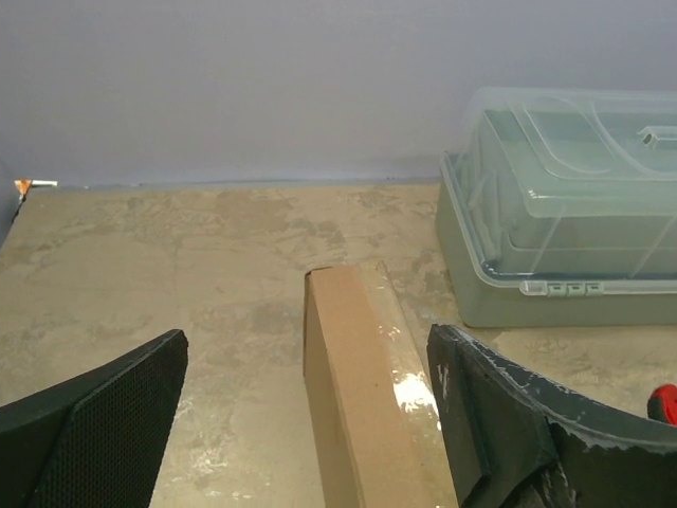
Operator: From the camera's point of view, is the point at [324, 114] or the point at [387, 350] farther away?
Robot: the point at [324, 114]
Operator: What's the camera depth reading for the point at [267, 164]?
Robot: about 27.4 in
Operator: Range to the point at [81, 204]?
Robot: about 25.1 in
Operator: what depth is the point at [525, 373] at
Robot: about 4.1 in
